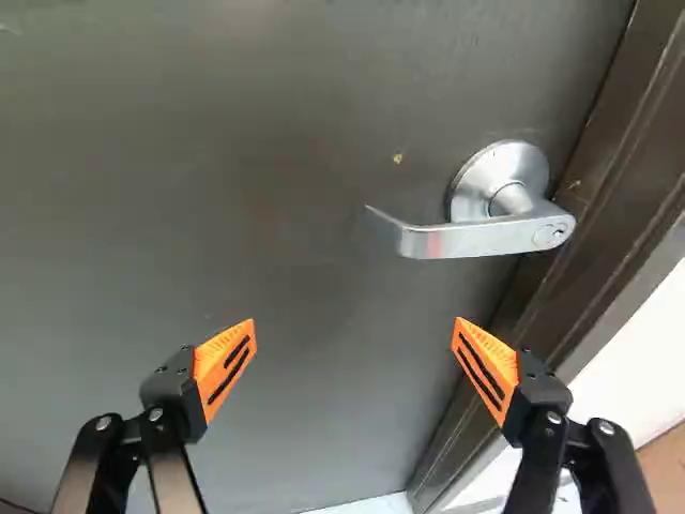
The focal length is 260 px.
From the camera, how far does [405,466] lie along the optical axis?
2.071ft

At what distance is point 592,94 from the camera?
7.26 inches

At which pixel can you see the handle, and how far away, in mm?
(482, 230), 160 mm

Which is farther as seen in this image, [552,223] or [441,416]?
[441,416]

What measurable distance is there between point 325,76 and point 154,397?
191 millimetres

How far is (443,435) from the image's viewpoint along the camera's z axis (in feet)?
1.641

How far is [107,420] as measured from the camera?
0.102 meters

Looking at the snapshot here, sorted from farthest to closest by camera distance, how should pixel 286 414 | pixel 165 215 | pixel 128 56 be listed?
pixel 286 414, pixel 165 215, pixel 128 56

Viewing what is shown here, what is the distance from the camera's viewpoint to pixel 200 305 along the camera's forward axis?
0.799 feet

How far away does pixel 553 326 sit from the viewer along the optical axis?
252mm

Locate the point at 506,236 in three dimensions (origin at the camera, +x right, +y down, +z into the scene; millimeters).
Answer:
(101, -20, 164)

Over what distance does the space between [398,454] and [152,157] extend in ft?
2.240

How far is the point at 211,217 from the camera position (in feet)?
0.644

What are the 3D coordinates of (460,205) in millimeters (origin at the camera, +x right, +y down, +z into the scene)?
(92, -53, 215)

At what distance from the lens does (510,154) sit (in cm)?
19.5

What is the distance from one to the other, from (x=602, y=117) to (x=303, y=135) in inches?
8.72

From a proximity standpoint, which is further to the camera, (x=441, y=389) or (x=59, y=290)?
(x=441, y=389)

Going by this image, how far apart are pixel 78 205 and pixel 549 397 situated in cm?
30.2
